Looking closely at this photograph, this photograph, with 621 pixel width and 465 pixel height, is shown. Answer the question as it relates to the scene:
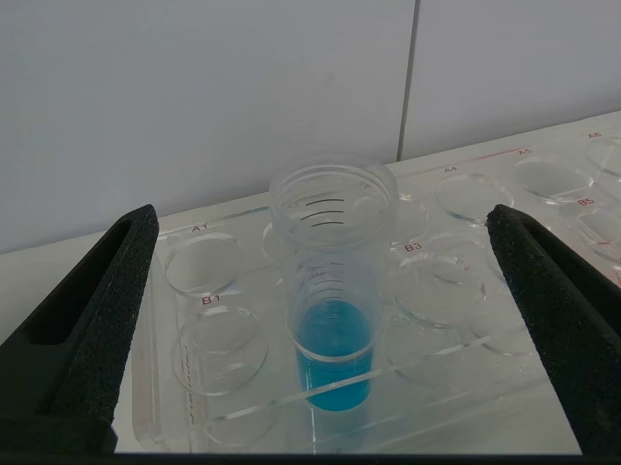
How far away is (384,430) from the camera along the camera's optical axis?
0.190 meters

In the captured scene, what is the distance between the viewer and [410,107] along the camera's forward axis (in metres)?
0.303

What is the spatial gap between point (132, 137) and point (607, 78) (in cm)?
36.9

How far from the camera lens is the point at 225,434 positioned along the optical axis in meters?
0.192

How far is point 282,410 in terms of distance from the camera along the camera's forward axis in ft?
0.642

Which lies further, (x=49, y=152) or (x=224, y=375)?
(x=49, y=152)

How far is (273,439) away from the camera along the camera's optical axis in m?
0.186

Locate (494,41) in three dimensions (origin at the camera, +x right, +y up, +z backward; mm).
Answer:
(124, 129, -287)

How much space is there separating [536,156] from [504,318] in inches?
6.68

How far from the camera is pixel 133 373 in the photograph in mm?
220

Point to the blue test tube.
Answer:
(333, 310)

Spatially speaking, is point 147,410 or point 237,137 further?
point 237,137

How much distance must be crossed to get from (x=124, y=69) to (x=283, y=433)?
0.203 meters

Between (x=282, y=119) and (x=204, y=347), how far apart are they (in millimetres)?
151

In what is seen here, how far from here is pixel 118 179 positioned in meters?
0.265

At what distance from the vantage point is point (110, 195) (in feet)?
0.892

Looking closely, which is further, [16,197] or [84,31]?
[16,197]

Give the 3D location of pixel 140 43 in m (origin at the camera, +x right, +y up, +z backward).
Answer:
(-0.090, 0.100, -0.215)
